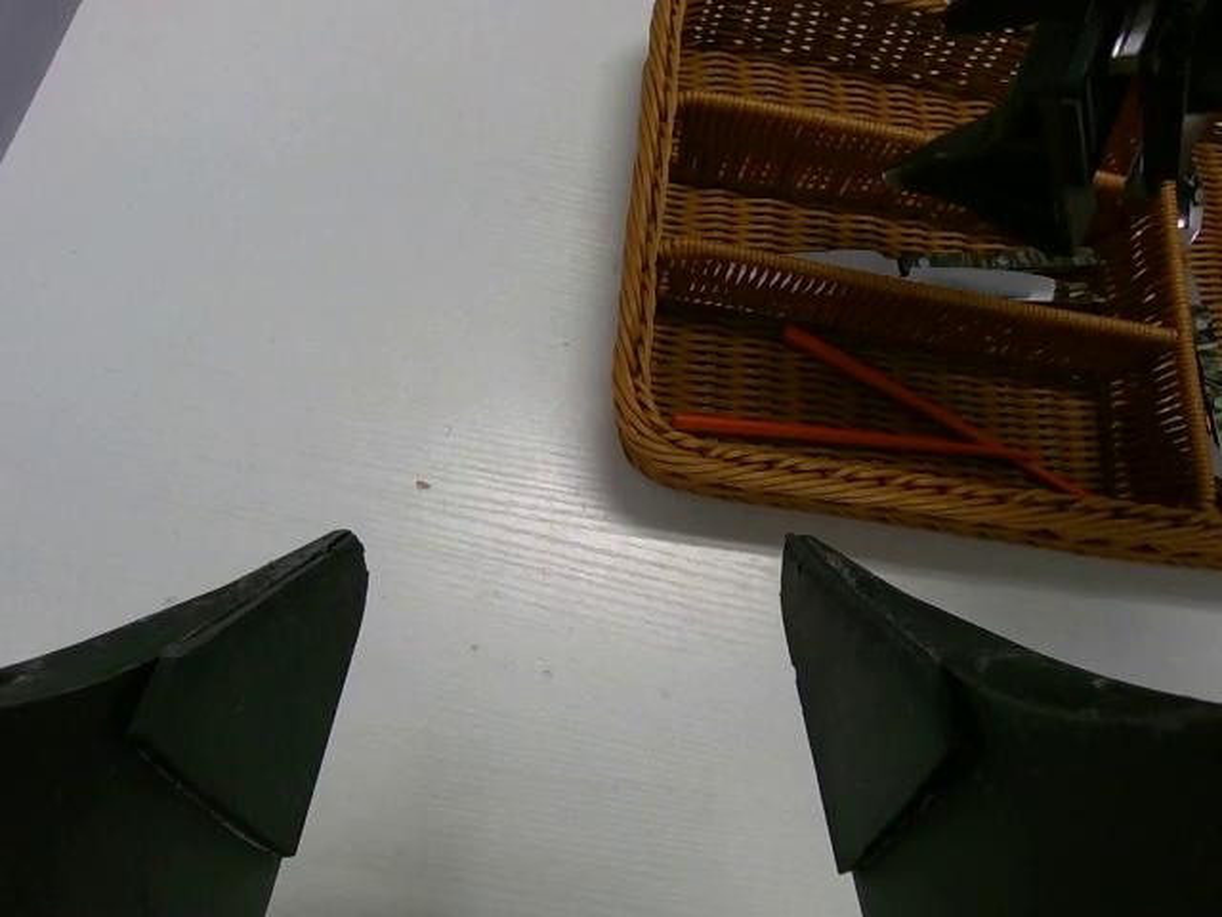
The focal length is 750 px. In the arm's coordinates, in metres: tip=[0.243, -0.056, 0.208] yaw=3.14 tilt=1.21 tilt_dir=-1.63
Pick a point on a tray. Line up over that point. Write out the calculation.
Tray: at (1100, 390)
Going straight down, the gripper lands at: (525, 644)
Offset right in the image ≈ 0.302 m
Offset up in the image ≈ 0.134 m
Image right, in the arm's axes = (cos(yaw), sin(yaw)) = (cos(3.14), sin(3.14)) = (-1.000, 0.002)
Image up, in the arm's axes = (-sin(yaw), cos(yaw)) = (-0.002, -1.000)
Move = offset right × image right + offset up × image up = 0.302 × (-1.000, 0.002) + 0.134 × (-0.002, -1.000) = (-0.302, -0.133) m
Target = tip + move = (0.243, -0.056) + (-0.302, -0.133) = (-0.059, -0.189) m
Distance to move = √((-0.302)² + (-0.133)²) = 0.330 m
Lined up before moving (within 0.02 m)? 0.330 ≥ 0.02, so no
